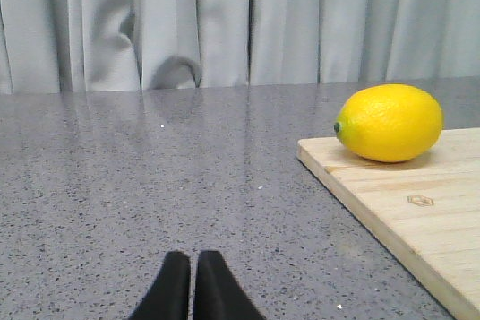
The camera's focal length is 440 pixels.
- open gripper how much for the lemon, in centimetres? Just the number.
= 8.1
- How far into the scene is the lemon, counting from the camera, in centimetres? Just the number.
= 33.6
